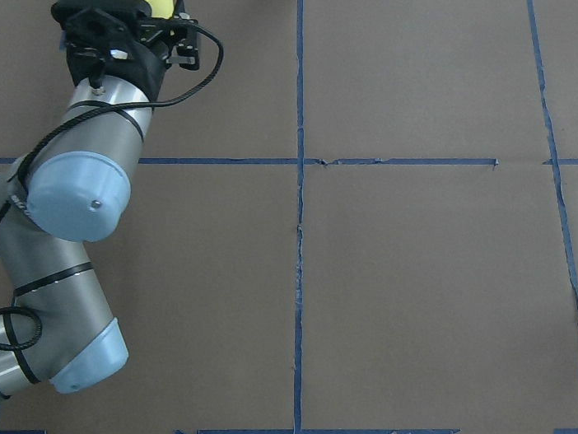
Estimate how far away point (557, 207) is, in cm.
87.0
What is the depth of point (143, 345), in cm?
79.4
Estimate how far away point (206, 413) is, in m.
0.764
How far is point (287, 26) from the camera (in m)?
0.988
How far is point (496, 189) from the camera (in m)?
0.886
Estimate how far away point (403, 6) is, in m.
1.007
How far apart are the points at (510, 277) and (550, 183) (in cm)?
17.2
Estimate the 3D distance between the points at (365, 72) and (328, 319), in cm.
41.9
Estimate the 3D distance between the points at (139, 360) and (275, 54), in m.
0.535
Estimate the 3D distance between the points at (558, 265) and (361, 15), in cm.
52.7
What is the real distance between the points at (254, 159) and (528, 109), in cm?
44.9
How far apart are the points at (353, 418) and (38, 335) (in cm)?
41.4
